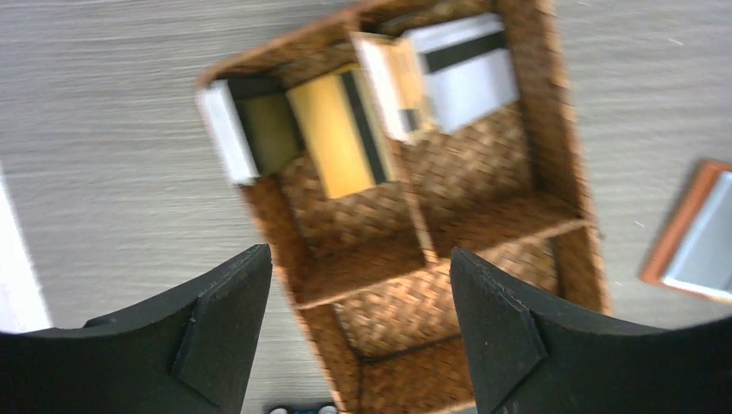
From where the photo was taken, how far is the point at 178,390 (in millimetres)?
77

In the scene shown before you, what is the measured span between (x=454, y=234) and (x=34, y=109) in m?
0.337

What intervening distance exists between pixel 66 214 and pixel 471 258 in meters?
0.346

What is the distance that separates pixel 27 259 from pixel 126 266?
91 millimetres

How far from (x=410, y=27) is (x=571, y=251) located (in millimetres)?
189

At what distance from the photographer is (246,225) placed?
309 mm

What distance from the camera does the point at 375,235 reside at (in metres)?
0.303

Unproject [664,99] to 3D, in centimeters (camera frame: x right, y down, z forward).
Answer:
(21.5, -7.8, 26.6)

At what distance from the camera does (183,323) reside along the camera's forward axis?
0.079 m

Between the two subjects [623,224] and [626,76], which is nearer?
[626,76]

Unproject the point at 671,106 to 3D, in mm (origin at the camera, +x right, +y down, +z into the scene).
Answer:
(221, -74, 267)

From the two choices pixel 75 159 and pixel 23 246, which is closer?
pixel 75 159

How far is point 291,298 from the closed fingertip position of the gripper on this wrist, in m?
0.112

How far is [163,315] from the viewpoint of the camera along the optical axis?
7.8 centimetres

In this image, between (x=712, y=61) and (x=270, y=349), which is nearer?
(x=712, y=61)

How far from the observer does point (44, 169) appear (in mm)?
304

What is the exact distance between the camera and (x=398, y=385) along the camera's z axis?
294 millimetres

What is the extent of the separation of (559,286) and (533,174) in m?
0.097

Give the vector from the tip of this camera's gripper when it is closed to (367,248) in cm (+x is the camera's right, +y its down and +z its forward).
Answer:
(0.4, 1.4, 14.4)

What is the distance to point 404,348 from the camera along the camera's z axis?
0.333m

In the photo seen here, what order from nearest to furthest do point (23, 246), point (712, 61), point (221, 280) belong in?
1. point (221, 280)
2. point (712, 61)
3. point (23, 246)

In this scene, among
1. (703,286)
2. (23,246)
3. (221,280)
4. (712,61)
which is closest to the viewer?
(221,280)

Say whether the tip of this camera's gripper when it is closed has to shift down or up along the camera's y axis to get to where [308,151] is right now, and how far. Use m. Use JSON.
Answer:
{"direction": "up", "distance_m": 0.062}

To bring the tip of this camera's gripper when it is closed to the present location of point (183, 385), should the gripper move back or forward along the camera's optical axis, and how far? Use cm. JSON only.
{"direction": "back", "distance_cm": 7.1}

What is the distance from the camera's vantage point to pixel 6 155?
11.87 inches

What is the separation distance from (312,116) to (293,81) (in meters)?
0.029

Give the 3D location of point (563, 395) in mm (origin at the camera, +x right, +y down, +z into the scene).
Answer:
(35, 34, 66)
